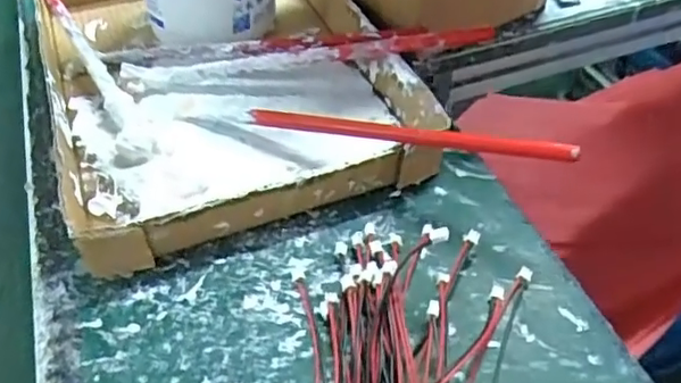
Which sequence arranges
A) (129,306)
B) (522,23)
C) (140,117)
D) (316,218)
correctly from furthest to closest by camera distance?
(522,23) → (140,117) → (316,218) → (129,306)

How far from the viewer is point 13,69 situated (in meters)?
0.520

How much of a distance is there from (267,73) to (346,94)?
0.060 m

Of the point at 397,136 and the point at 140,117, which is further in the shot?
the point at 140,117

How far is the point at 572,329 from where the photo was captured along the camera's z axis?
0.348 m

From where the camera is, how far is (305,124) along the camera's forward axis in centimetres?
41.6

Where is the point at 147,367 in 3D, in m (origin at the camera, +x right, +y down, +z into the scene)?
(-0.098, 0.090, 0.331)

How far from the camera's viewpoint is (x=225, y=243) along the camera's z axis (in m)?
0.383

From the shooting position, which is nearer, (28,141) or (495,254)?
(495,254)

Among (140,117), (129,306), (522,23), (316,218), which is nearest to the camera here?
(129,306)

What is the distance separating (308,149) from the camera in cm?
42.4

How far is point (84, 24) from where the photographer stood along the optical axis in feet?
1.836

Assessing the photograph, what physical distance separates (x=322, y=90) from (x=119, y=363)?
0.243 m

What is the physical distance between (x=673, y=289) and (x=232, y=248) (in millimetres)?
698

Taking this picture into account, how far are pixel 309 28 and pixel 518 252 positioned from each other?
0.863 feet

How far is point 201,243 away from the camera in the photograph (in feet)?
1.252

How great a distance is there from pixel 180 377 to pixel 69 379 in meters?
0.056

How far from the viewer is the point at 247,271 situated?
0.371m

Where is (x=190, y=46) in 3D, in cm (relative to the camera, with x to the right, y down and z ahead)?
(-11.3, -11.0, 48.3)

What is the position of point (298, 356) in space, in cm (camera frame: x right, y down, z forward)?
(-2.2, 8.4, 33.5)

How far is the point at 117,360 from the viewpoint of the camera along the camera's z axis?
333mm

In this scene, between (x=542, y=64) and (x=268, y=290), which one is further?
(x=542, y=64)

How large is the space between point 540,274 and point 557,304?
0.062ft
